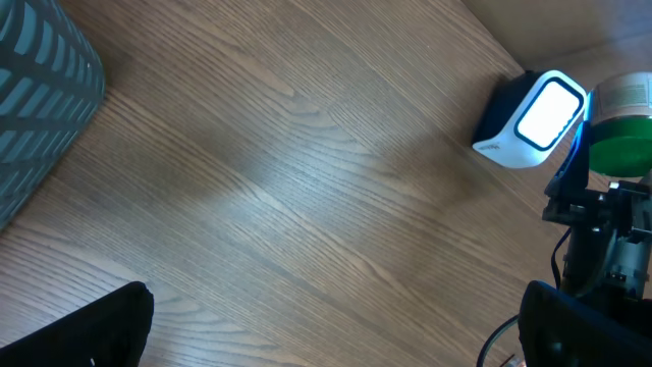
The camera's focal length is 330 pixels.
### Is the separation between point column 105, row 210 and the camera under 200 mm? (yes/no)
No.

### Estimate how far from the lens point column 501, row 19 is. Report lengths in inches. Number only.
18.2

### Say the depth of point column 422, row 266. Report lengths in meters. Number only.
0.493

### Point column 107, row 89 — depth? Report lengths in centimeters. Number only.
35.6

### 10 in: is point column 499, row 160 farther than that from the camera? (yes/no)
Yes.

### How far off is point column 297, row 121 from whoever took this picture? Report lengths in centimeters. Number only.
41.9

